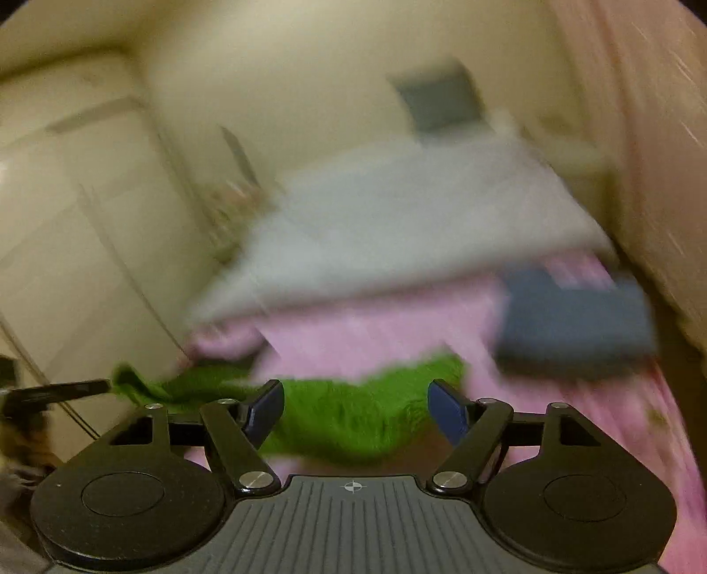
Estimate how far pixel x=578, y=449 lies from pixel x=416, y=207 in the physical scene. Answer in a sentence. The real-world distance between pixel x=416, y=207 and pixel x=578, y=449 is approximately 1.26 m.
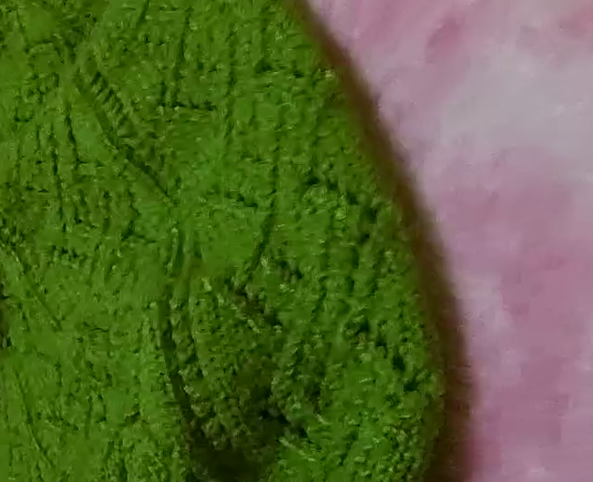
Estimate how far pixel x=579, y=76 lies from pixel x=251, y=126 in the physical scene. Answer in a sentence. The real-world distance between pixel x=251, y=126 and pixel x=579, y=76 is approximately 0.07 m.
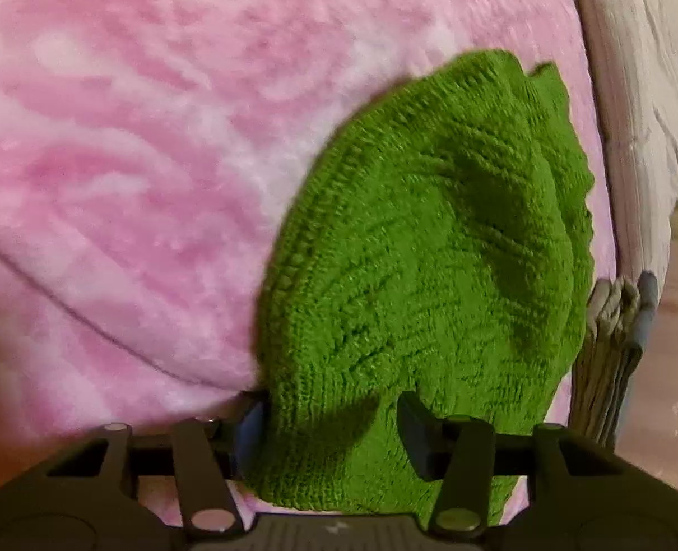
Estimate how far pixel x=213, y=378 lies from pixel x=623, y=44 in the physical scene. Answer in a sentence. The real-world distance between pixel x=623, y=44 and pixel x=213, y=378 is approximately 0.76 m.
